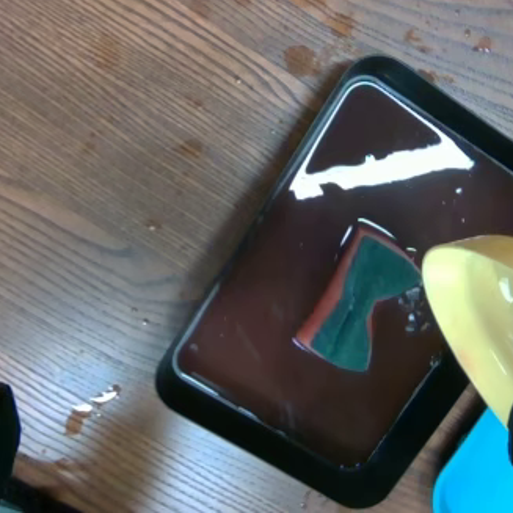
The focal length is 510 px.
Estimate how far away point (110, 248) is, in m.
0.36
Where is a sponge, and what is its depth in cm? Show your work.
Position in the image: (355, 312)
Endpoints: (329, 362), (393, 243)
Size in pixels = √((393 - 329)² + (362 - 243)²) = 135 px
Real size ≈ 9.9 cm
Distance = focal length × real size / size in pixels = 510 × 9.9 / 135 = 37.4 cm
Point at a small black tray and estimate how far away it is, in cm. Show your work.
Position in the image: (264, 372)
Endpoints: (265, 460), (481, 120)
Size in pixels = √((481 - 265)² + (460 - 120)²) = 403 px
Real size ≈ 28.7 cm
Distance = focal length × real size / size in pixels = 510 × 28.7 / 403 = 36.3 cm
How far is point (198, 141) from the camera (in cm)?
35.3
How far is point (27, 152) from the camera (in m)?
0.35
